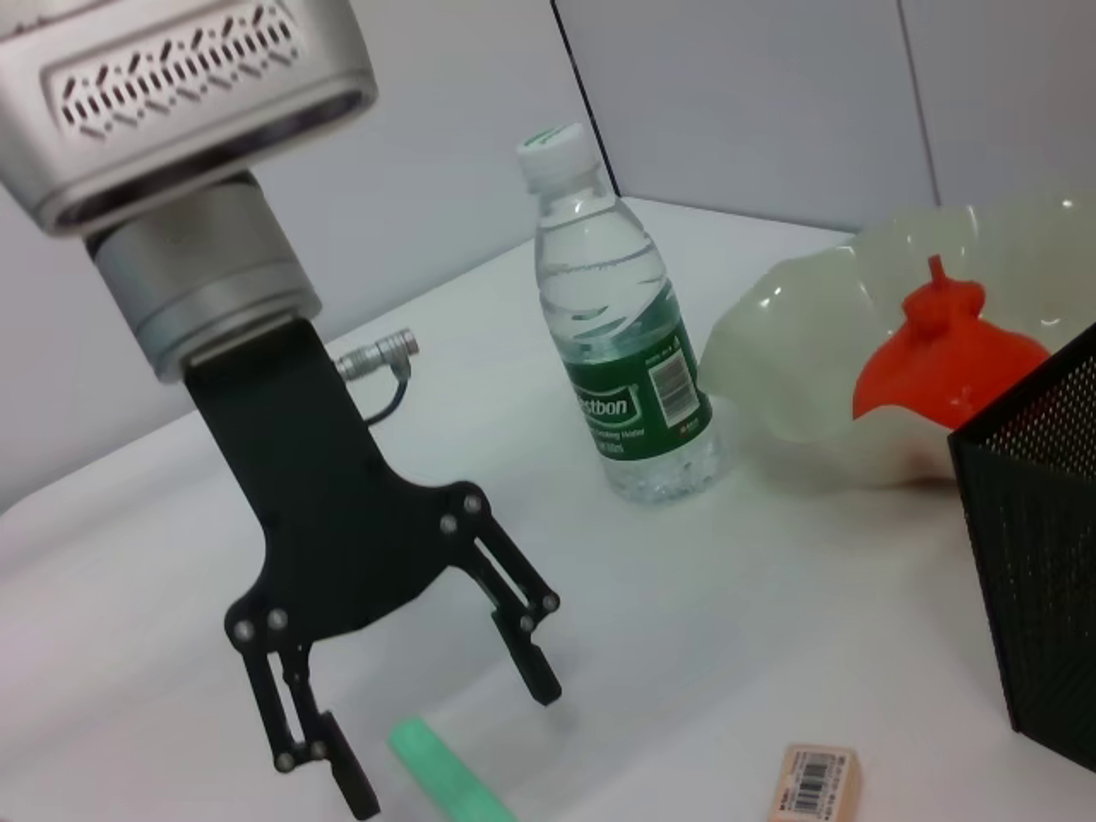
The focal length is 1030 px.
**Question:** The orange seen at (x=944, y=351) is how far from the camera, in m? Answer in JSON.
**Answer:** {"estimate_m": 0.412}

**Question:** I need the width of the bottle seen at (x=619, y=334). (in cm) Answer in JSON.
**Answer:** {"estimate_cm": 5.9}

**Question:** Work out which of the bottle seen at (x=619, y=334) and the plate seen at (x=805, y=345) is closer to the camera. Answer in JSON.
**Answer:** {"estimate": "bottle"}

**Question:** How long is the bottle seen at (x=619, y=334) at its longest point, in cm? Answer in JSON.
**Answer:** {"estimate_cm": 17.7}

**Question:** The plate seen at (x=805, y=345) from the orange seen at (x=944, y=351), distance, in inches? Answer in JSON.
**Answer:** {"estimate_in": 4.8}

